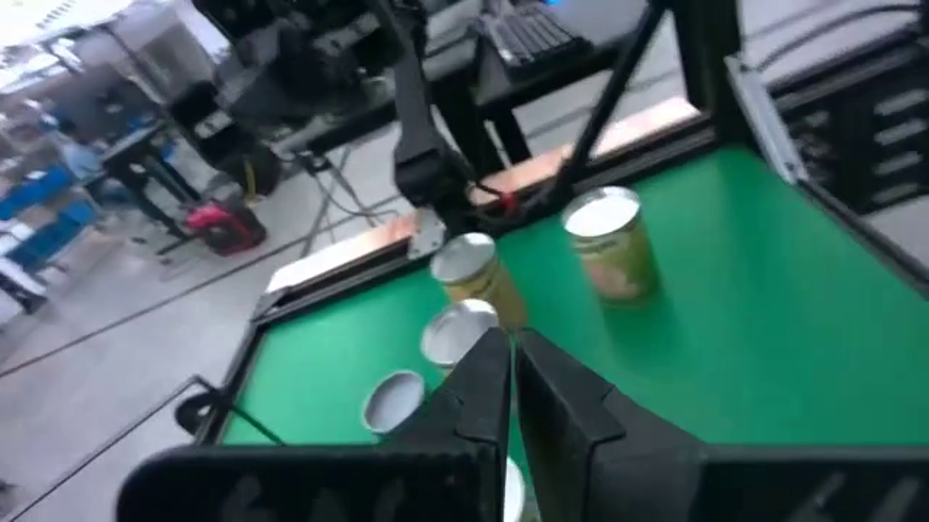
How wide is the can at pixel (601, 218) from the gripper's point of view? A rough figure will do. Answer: 62mm
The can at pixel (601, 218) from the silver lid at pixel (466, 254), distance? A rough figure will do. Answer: 135mm
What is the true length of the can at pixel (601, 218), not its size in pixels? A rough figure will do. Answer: 107mm
